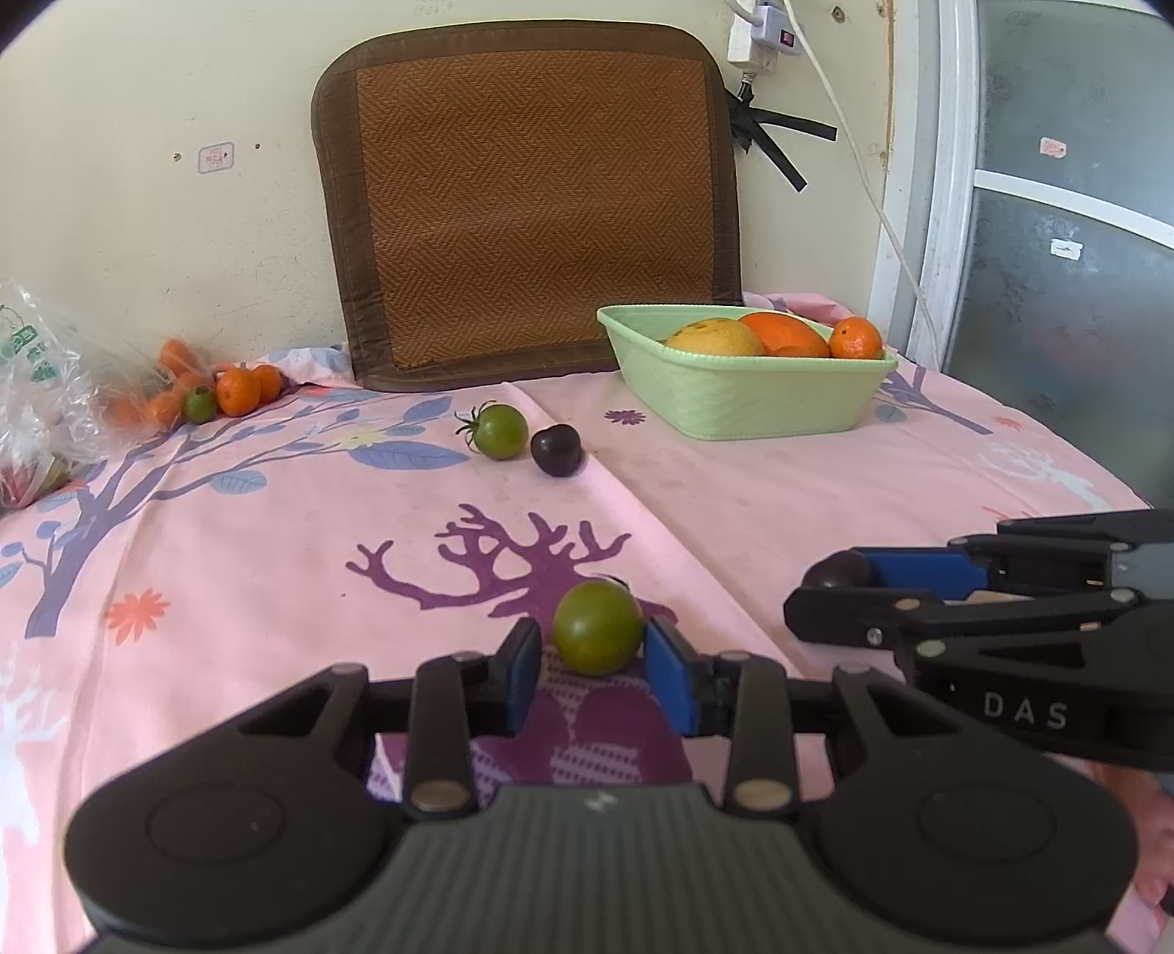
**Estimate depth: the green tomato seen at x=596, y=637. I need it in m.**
~0.148 m

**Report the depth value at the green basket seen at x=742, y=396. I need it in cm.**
~29.1 cm

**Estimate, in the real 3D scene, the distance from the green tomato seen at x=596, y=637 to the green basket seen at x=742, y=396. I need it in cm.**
~18.9 cm

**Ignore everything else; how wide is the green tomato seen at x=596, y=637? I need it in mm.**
~27 mm

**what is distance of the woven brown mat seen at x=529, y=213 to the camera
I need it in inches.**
~16.9 in

